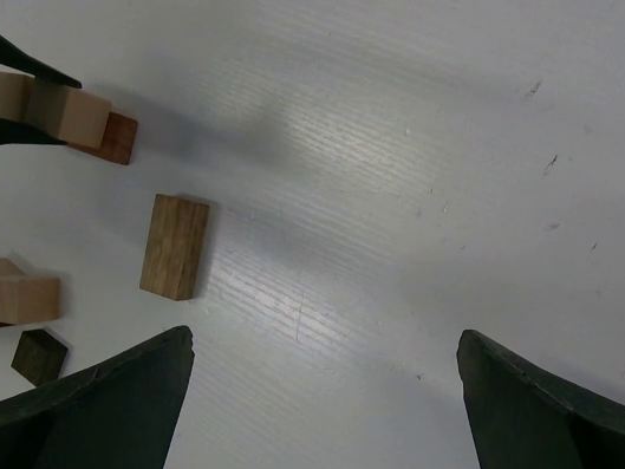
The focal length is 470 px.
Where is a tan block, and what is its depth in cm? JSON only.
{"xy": [8, 89], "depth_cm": 26.7}
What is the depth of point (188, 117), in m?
0.28
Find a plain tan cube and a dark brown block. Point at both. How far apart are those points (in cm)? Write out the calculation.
Plain tan cube: at (21, 300), depth ≈ 30.0 cm
Dark brown block: at (40, 353), depth ≈ 31.5 cm
Gap in the image plane ≈ 3.7 cm
Depth gap = 31.5 - 30.0 = 1.5 cm
Total distance = sqrt(gap in the image plane^2 + depth gap^2) = sqrt(3.7^2 + 1.5^2) = 4.0 cm
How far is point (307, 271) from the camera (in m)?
0.26
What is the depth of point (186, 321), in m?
0.29
